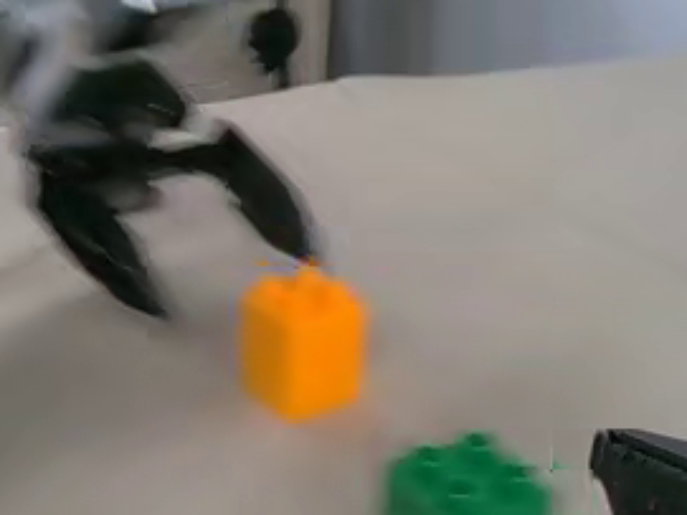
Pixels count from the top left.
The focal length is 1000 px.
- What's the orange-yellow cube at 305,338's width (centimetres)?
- about 4.1 cm
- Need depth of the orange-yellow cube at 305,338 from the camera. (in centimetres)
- about 32.4 cm
